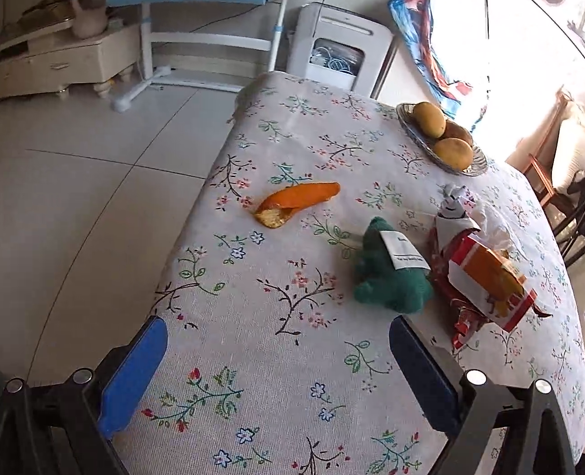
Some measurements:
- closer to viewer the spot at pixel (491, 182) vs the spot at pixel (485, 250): the spot at pixel (485, 250)
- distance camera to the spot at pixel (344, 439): 12.0 cm
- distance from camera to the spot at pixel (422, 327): 17.1 cm
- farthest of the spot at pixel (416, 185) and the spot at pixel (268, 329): the spot at pixel (416, 185)
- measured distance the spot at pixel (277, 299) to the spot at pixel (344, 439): 9.1 cm
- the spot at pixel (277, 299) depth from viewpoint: 16.0 cm
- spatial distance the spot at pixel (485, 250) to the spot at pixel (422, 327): 7.1 cm
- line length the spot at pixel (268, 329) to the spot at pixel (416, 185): 20.6 cm
